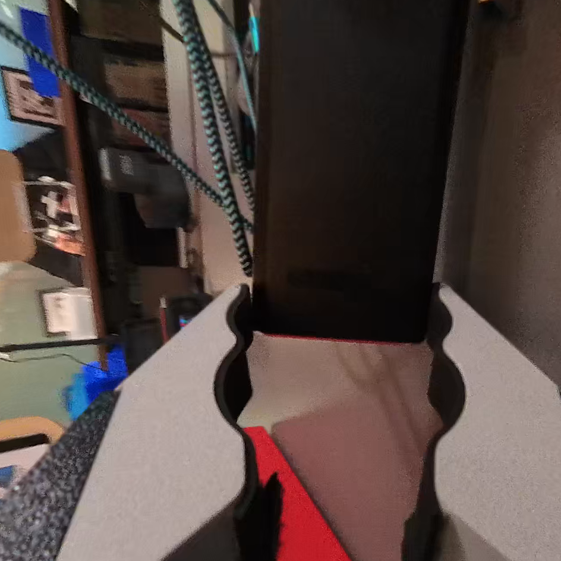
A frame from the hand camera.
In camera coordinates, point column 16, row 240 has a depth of 1.663 m.
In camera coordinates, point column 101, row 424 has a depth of 0.086 m.
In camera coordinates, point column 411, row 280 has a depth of 0.127 m.
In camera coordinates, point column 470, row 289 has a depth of 0.137 m.
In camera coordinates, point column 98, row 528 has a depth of 0.067 m.
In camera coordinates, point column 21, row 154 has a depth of 2.365 m.
